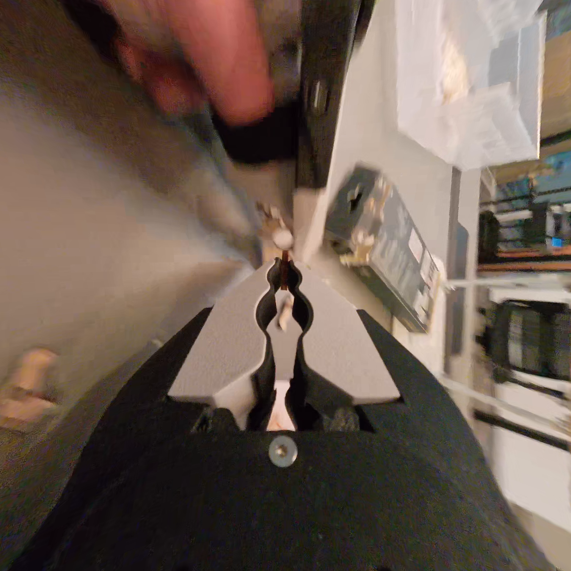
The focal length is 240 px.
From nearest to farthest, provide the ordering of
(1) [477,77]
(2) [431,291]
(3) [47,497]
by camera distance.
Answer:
(3) [47,497] < (2) [431,291] < (1) [477,77]

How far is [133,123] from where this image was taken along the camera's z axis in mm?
126

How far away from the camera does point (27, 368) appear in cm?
10.2

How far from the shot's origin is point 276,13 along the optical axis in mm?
86

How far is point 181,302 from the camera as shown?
0.474ft

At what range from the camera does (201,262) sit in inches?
5.96

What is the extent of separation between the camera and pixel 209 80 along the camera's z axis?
0.087 metres

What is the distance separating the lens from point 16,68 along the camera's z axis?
100 mm

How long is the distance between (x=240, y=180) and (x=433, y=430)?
133 millimetres

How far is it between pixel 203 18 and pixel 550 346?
7.773ft

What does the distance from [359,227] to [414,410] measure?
6.98 inches

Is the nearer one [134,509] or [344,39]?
[134,509]

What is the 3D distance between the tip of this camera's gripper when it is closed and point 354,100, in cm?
21.1

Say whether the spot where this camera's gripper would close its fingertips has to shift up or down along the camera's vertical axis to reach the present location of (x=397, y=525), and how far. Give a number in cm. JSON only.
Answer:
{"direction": "down", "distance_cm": 5.5}

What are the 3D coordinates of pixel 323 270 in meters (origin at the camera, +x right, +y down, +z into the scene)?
(0.036, -0.014, 0.224)

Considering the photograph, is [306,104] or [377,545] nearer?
[377,545]

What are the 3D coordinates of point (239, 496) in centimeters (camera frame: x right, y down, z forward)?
(-0.8, 3.8, 4.3)

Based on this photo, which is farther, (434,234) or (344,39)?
(434,234)

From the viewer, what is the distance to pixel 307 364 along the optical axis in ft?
0.238

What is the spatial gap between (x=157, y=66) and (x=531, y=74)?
59.0 centimetres

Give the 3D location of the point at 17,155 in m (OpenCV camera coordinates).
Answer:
(-0.112, -0.055, 0.101)

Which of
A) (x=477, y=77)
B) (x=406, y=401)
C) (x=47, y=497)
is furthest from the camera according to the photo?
(x=477, y=77)

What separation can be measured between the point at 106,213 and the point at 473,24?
59.0 cm

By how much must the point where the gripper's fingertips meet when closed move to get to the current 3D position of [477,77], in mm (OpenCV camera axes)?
(355, -370, 291)

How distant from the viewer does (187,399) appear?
63 mm

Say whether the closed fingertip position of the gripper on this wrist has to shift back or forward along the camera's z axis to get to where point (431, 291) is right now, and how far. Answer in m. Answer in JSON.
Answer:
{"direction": "forward", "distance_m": 0.156}
